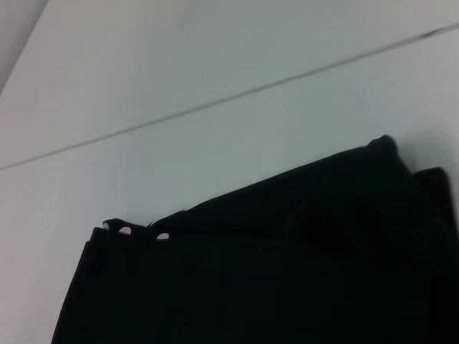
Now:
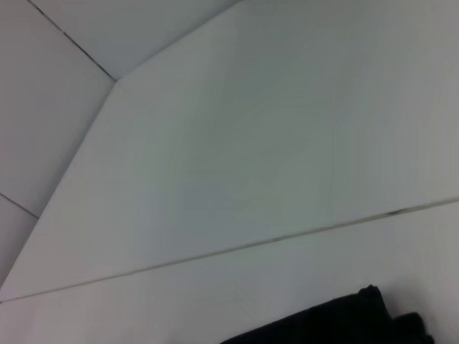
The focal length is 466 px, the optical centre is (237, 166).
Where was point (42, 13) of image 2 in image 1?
out of view
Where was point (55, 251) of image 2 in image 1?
[20, 122]
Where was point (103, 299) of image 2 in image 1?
[75, 165]
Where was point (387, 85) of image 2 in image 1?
out of view
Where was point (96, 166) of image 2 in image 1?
[61, 31]
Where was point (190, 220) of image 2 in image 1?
[171, 76]
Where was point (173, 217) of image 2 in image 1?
[151, 74]
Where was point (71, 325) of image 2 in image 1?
[41, 193]
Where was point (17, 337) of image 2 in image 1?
out of view
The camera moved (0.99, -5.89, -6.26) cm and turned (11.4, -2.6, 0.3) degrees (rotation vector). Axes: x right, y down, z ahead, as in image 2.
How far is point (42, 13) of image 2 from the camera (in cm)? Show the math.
In image 1: out of view, so can't triangulate
Depth ≈ 100.3 cm
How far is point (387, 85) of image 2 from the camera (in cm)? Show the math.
In image 1: out of view, so can't triangulate
Depth ≈ 46.8 cm
